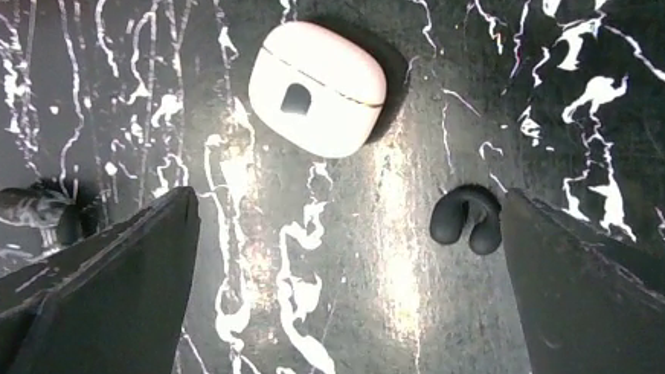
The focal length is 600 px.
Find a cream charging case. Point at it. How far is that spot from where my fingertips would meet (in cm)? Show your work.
Where the fingertips would meet: pixel (345, 197), depth ≈ 14.9 cm
Cream charging case: pixel (316, 89), depth ≈ 22.1 cm
Ahead = object depth - fingertip depth = 22.1 - 14.9 = 7.2 cm
Right of the fingertips ≈ -1.1 cm
Down from the fingertips ≈ -3.0 cm
Total distance = √(ahead² + right² + down²) = √(7.2² + (-1.1)² + (-3.0)²) = 7.9 cm
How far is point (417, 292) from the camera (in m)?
0.243
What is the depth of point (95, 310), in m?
0.090
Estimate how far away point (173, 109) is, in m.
0.284
